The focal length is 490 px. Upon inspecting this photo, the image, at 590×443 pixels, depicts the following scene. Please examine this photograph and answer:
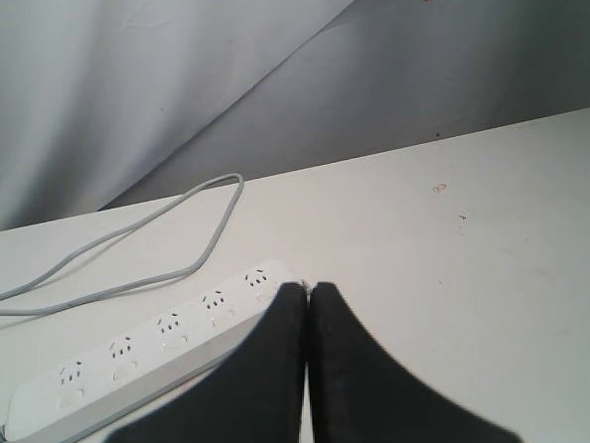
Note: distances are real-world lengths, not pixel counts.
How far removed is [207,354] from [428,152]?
15.10 inches

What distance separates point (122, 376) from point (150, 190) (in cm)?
52.1

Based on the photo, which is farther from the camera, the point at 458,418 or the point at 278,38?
the point at 278,38

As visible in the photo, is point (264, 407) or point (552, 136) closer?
point (264, 407)

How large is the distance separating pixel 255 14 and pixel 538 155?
417 millimetres

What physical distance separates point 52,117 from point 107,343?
17.99 inches

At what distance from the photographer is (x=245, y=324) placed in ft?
1.35

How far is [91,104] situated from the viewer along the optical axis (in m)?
0.75

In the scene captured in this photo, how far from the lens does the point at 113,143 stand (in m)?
0.79

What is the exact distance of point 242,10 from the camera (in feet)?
2.22

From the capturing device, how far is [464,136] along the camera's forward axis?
63.7 centimetres

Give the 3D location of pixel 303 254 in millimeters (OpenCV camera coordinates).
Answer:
(9, 34, 505)

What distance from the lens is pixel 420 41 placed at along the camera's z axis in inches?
28.37

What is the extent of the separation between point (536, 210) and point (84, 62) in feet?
2.01

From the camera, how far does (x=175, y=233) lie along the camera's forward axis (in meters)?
0.62

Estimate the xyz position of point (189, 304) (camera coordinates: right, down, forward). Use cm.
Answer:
(-9.6, 7.5, 44.8)

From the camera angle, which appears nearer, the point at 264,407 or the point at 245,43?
the point at 264,407

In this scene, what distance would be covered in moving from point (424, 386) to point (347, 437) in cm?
2.2

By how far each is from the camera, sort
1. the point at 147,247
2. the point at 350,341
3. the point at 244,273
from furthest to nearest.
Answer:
1. the point at 147,247
2. the point at 244,273
3. the point at 350,341

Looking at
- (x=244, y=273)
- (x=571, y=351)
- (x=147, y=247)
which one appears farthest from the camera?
(x=147, y=247)

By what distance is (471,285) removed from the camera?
15.86 inches

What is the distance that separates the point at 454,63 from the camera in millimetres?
737

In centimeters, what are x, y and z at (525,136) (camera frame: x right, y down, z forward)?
(28.1, -10.3, 59.3)
